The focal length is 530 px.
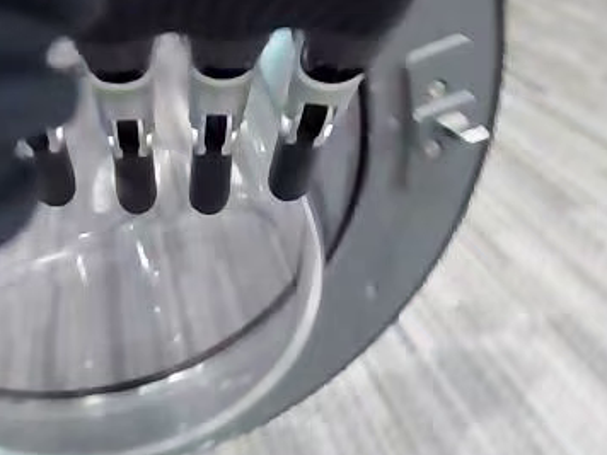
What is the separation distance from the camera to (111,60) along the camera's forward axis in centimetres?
13.2

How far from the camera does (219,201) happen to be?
205 millimetres

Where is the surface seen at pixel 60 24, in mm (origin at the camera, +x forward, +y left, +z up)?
(60, 27, 23)

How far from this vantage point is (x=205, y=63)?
0.442ft

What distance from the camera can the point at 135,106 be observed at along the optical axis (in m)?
0.156

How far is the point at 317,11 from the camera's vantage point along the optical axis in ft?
0.289

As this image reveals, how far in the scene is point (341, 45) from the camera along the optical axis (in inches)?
4.51

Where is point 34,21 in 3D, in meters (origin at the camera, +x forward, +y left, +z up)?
(0.057, 0.029, 0.022)

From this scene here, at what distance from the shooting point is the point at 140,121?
16.4 centimetres

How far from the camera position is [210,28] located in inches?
3.39

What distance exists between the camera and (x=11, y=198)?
0.214 feet
